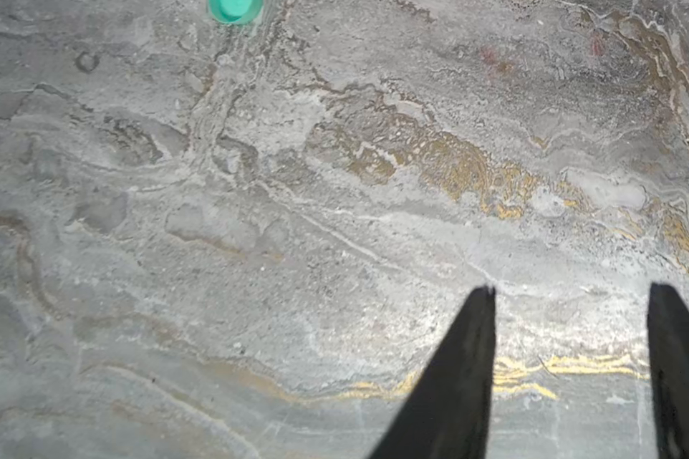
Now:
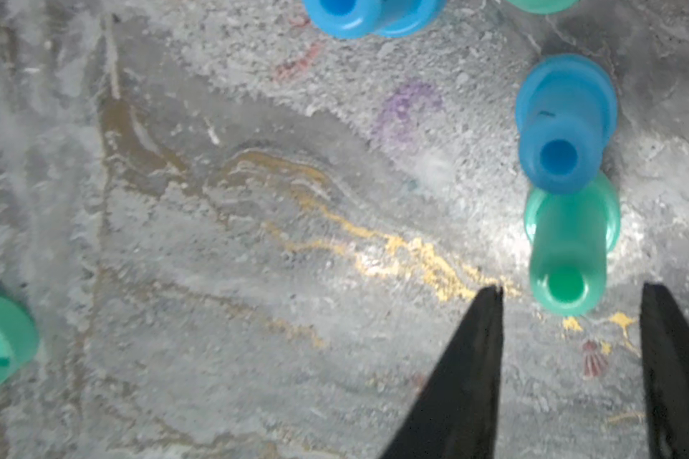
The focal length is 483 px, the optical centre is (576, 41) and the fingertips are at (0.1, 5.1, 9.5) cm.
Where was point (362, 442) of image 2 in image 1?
[440, 95]
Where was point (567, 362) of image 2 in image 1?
[579, 44]
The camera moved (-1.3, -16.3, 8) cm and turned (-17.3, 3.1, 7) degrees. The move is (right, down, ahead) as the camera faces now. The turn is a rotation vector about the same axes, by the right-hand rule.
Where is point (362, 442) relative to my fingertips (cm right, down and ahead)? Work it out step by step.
In image 1: (440, 95)
Lens distortion: small
Corrected for the turn = (440, 95) rotated by (17.3, -3.1, -7) degrees = (409, -34)
Parallax in y = -34 - 442 = -476 px
Pixels from centre = -34 - 41 = -75 px
Depth = (focal length × move down - pixels from centre × move ahead) / parallax = (483 × (-16.3) - (-75) × 8) / (-476) = (-7872.9 - (-600)) / (-476) = -7272.9 / (-476) = 15.3 cm
Right of the camera ≈ -6.8 cm
Down from the camera ≈ 11.9 cm
From the fingertips = (right, down, depth) - fingertips = (-6.8, 11.9, 15.3) - (0.1, 5.1, 9.5) = (-6.9, 6.8, 5.8) cm
Would closing now pinch that exact spot? no
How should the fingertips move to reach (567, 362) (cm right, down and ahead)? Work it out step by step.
In image 1: (579, 44)
Lens distortion: small
Corrected for the turn = (579, 44) rotated by (17.3, -3.1, -7) degrees = (543, -105)
Parallax in y = -105 - 362 = -467 px
Pixels from centre = -105 - 41 = -146 px
Depth = (focal length × move down - pixels from centre × move ahead) / parallax = (483 × (-16.3) - (-146) × 8) / (-467) = (-7872.9 - (-1168)) / (-467) = -6704.9 / (-467) = 14.4 cm
Right of the camera ≈ -0.3 cm
Down from the camera ≈ 9.0 cm
From the fingertips = (right, down, depth) - fingertips = (-0.3, 9.0, 14.4) - (0.1, 5.1, 9.5) = (-0.4, 3.9, 4.9) cm
Would closing now pinch that exact spot? no
